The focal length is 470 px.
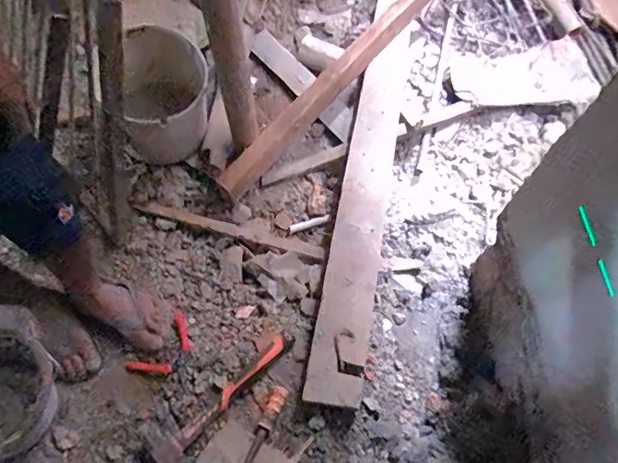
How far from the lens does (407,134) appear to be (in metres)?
1.271

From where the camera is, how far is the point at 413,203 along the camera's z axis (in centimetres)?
126.8

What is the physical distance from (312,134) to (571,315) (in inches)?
32.88

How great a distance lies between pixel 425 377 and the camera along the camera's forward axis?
102.6cm

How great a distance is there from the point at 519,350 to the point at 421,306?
25.3cm

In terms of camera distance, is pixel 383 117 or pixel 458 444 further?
pixel 383 117

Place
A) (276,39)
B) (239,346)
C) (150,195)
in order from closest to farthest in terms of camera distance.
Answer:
1. (239,346)
2. (150,195)
3. (276,39)

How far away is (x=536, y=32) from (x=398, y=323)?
40.68 inches

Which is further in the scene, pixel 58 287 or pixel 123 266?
pixel 123 266

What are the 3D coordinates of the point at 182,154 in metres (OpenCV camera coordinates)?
(-0.331, -0.202, 1.232)

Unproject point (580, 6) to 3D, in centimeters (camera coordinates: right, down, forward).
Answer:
(83.8, -69.8, 145.1)

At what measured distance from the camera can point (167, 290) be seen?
3.581 ft

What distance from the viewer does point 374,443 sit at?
942 mm

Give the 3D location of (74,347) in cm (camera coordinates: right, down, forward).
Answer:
(-48.4, 24.0, 97.0)

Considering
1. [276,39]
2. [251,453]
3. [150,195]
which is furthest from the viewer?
[276,39]

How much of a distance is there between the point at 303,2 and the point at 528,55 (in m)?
0.742

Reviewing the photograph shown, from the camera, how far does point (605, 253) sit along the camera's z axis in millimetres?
723

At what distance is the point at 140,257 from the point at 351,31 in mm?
1016

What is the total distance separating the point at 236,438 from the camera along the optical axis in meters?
0.931

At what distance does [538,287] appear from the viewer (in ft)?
2.885

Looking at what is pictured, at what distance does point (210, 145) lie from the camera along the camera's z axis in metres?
1.205

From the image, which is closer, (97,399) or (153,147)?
(97,399)

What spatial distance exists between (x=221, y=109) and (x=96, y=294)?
1.767 ft
